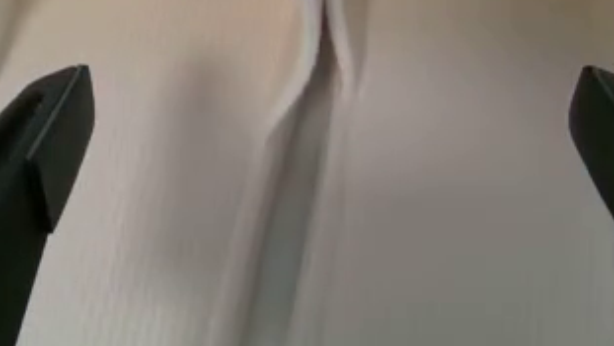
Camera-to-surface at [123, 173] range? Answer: About 170 mm.
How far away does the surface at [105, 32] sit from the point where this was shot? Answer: About 172 mm.
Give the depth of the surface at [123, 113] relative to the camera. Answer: About 172 mm.
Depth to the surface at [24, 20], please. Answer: About 169 mm.
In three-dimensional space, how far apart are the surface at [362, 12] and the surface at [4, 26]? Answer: About 96 mm.
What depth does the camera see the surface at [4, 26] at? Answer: About 169 mm.
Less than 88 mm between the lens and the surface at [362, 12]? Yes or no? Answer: No.
